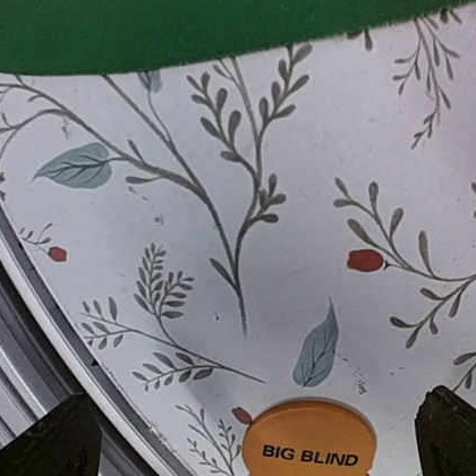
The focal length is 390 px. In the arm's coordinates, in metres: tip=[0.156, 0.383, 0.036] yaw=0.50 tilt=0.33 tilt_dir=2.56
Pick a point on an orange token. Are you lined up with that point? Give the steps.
Orange token: pixel (305, 445)
Where the gripper would land: (271, 368)
Error right in the image ≈ 0.012 m
Error up in the image ≈ -0.032 m
Image right, in the arm's axes = (cos(yaw), sin(yaw)) = (cos(0.50), sin(0.50)) = (0.878, 0.479)
Image up, in the arm's axes = (-sin(yaw), cos(yaw)) = (-0.479, 0.878)
Move = error right × image right + error up × image up = 0.012 × (0.878, 0.479) + (-0.032) × (-0.479, 0.878) = (0.026, -0.022) m
Target = tip + move = (0.156, 0.383) + (0.026, -0.022) = (0.182, 0.361) m
Distance to move = √(0.026² + (-0.022)²) = 0.034 m
Lined up (within 0.02 m)? 0.034 ≥ 0.02, so no
